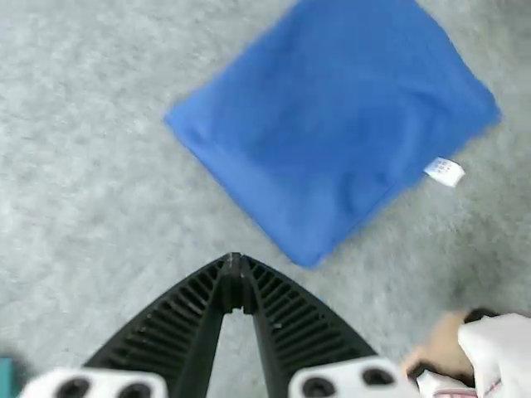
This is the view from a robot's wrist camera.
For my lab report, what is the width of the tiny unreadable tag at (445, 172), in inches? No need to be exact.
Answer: Edge to edge, the tiny unreadable tag at (445, 172) spans 1 inch.
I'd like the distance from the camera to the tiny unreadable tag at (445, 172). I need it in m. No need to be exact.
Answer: Looking through the camera, the tiny unreadable tag at (445, 172) is about 0.26 meters away.
